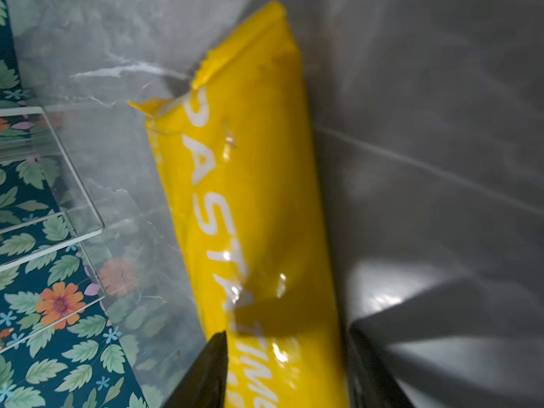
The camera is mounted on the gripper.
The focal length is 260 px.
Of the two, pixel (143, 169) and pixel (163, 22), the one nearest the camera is pixel (163, 22).
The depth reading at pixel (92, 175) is 31.1cm.
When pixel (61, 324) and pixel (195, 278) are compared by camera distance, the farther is pixel (61, 324).
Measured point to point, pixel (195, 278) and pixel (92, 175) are 27.2cm apart.
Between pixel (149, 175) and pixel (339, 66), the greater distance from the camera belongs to pixel (149, 175).
